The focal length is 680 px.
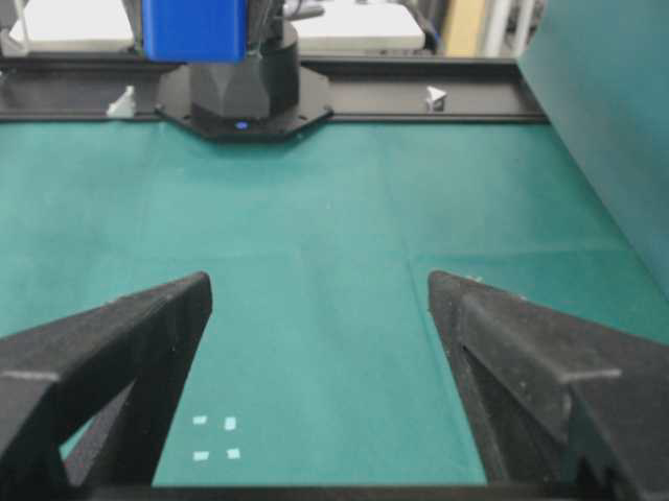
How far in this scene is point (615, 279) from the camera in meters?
0.592

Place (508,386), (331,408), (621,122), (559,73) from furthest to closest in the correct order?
(559,73), (621,122), (331,408), (508,386)

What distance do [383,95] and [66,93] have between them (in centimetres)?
36.2

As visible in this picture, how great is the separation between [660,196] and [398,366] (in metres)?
0.288

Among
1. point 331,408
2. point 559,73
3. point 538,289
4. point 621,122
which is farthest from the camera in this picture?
point 559,73

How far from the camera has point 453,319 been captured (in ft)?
0.457

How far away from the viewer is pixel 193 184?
657mm

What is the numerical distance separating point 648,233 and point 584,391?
0.577 m

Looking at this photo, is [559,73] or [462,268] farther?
[559,73]

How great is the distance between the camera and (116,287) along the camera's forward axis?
1.761ft

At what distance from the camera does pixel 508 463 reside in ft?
0.384

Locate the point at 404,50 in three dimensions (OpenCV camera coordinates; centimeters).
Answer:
(11.3, -31.7, 102.4)

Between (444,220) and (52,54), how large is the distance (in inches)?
20.27

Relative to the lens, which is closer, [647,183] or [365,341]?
[365,341]

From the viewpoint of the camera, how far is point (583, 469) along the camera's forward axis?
3.34 inches

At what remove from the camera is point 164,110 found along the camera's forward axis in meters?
0.721

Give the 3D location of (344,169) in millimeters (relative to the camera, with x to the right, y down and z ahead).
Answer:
(16, -93, 693)

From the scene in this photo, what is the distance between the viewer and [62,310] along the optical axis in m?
0.513

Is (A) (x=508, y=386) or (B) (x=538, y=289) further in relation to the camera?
(B) (x=538, y=289)

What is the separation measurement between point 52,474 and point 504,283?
1.727ft

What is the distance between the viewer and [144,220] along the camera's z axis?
0.607 m

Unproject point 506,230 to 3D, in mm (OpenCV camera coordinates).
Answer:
(166, -29, 636)

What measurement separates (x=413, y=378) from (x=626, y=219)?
0.285m
